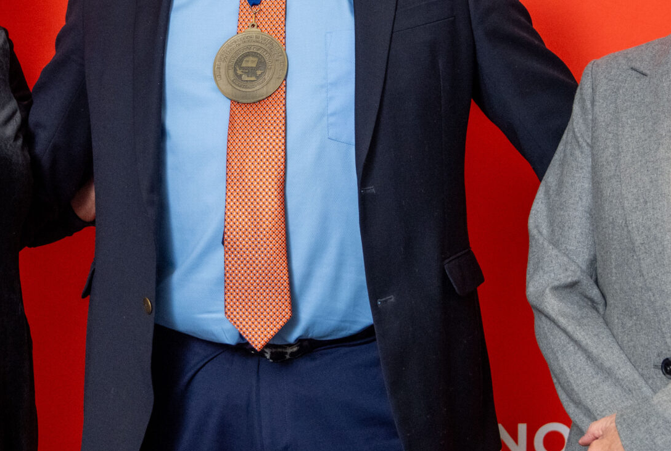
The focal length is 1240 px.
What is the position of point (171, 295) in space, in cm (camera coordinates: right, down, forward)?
(-26, 11, 198)

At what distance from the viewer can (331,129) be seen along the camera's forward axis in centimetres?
193

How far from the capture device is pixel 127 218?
1.98m

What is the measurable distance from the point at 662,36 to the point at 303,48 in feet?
4.12

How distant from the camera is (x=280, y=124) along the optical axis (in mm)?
1909

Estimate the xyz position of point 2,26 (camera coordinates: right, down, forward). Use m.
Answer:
(-0.65, -0.39, 2.36)

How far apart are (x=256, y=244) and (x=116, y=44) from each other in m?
0.42

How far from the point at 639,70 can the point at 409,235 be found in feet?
1.37

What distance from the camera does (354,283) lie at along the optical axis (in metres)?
1.95

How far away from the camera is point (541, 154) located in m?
2.08

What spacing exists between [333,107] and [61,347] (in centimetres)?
123

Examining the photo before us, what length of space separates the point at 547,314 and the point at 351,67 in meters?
0.47

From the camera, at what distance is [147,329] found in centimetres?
195

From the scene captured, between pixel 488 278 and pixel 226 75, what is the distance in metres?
1.22

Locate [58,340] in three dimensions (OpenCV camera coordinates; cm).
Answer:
(-65, 27, 287)

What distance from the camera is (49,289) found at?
2.86m

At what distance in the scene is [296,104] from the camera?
75.9 inches

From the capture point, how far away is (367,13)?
6.35 ft
